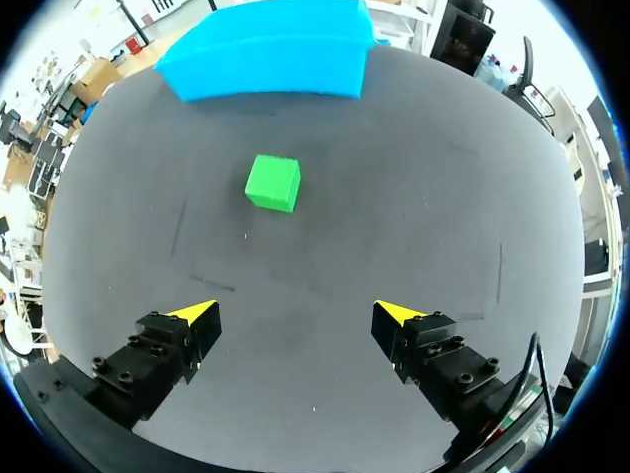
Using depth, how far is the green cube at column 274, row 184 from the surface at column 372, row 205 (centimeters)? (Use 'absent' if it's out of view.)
about 7.3 centimetres
